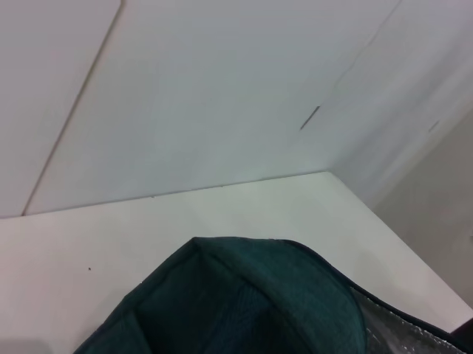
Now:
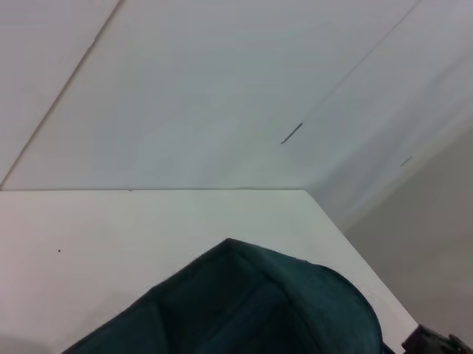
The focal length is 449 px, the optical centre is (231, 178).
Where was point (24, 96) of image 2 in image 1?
[35, 123]
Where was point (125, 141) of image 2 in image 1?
[140, 150]
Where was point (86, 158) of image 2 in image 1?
[105, 172]
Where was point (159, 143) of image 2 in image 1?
[175, 147]
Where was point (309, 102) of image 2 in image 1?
[323, 85]
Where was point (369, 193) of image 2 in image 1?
[395, 164]
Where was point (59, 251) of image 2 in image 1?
[89, 267]
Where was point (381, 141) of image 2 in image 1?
[403, 112]
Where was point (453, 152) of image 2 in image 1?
out of view
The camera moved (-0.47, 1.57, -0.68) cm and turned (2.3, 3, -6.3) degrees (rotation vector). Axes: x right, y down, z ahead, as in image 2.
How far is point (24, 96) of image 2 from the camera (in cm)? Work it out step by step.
Same point in image 1: (35, 123)
Lens distortion: small
Corrected for the turn = (35, 123) rotated by (-2.3, -3, 6.3) degrees = (14, 117)
Disparity in y = 117 - 96 = 21 px
Pixels from centre = 117 - 178 = -61 px
Depth = (focal length * move down - pixels from centre * move ahead) / disparity = (449 * 1.57 - (-61) * (-0.68)) / 21 = (704.93 - 41.48) / 21 = 663.45 / 21 = 31.6 cm
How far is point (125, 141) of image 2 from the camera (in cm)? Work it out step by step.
Same point in image 1: (140, 150)
Lens distortion: small
Corrected for the turn = (140, 150) rotated by (-2.3, -3, 6.3) degrees = (118, 157)
Disparity in y = 157 - 141 = 16 px
Pixels from centre = 157 - 178 = -21 px
Depth = (focal length * move down - pixels from centre * move ahead) / disparity = (449 * 1.57 - (-21) * (-0.68)) / 16 = (704.93 - 14.28) / 16 = 690.65 / 16 = 43.2 cm
